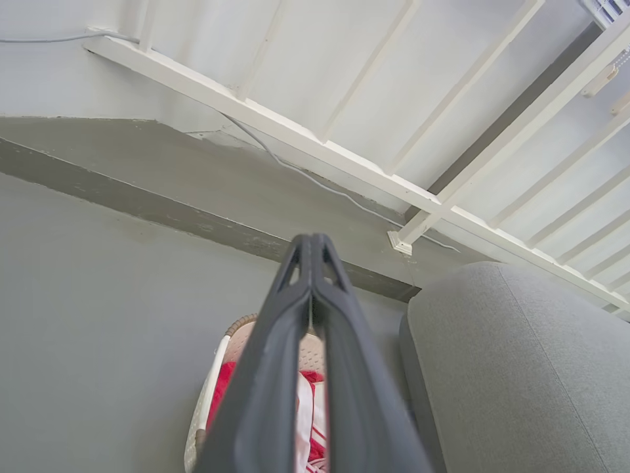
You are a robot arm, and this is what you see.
<question>Could you check which is nearer to the camera, pixel <28, 146> or pixel <28, 399>?</question>
<answer>Pixel <28, 399>.</answer>
<question>Determine the distance from pixel <159, 131> to pixel <480, 417>.</question>
<answer>832 millimeters.</answer>
<question>Along the viewing direction, how far away is pixel <27, 451>?</question>
<answer>338 millimeters.</answer>
<question>Distance from camera: which is greater, pixel <497, 53> or pixel <159, 131>?</question>
<answer>Pixel <159, 131>.</answer>
<question>Q: distance between pixel <27, 451> and pixel <34, 412>?</question>
<answer>43 millimeters.</answer>
<question>Please determine whether pixel <34, 412> is closer to the camera than pixel <480, 417>. True or false?</question>
<answer>True.</answer>
<question>What is the distance between pixel <497, 53> and pixel <28, 146>, measured point to point?</question>
<answer>859 millimeters.</answer>
